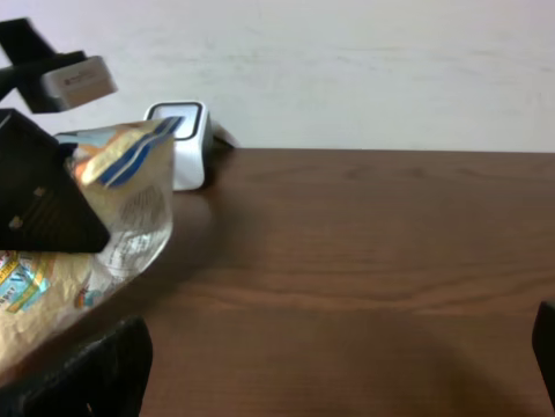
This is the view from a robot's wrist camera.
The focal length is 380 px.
<question>Would the printed snack pouch need a longer hook than the white barcode scanner to pull it in to the camera?</question>
<answer>No.</answer>
<question>If the gripper moves left in the camera's view, relative to the printed snack pouch is it heading toward it or away from it?</question>
<answer>Toward it.</answer>
